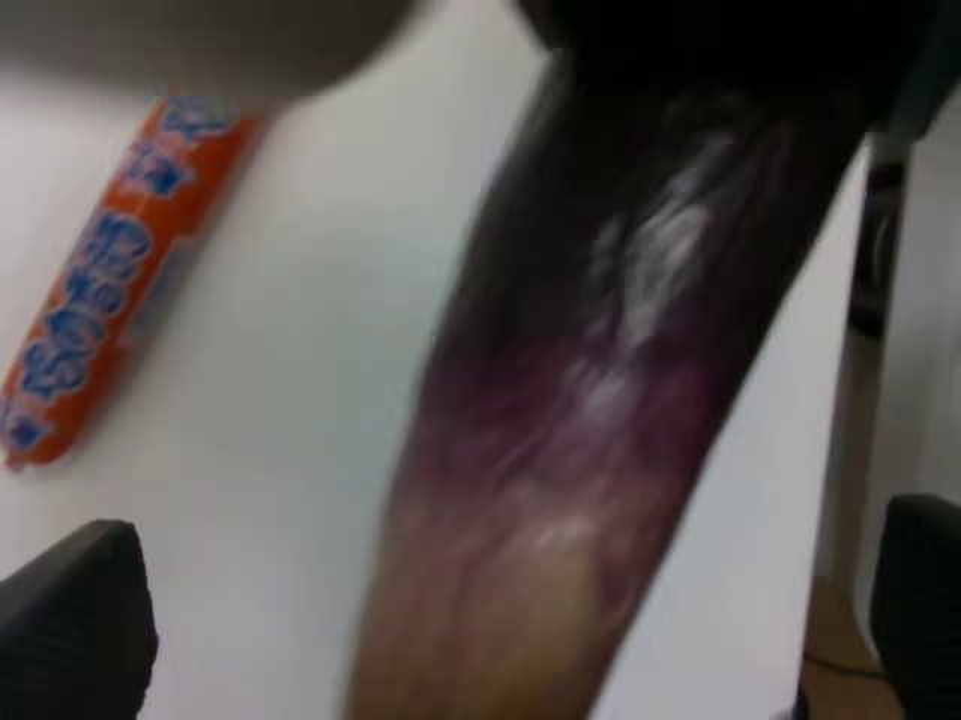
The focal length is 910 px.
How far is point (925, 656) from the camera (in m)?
0.109
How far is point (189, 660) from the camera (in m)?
0.313
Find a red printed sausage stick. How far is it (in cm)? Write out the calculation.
Position in the image: (105, 321)
Edges: (8, 463), (211, 111)
Size in pixels = sqrt((211 - 8)**2 + (463 - 111)**2) = 406 px
Actual size ~ 12.5 cm
Depth = focal length * actual size / size in pixels = 910 * 12.5 / 406 = 28.0 cm
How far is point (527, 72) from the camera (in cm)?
28.3
